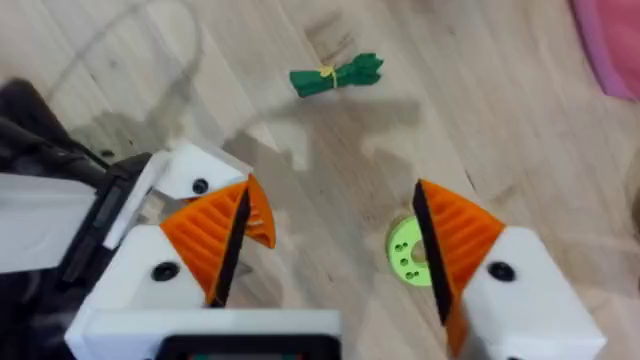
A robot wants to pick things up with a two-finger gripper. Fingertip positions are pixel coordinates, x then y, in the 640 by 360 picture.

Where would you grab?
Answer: [[332, 57], [338, 97]]

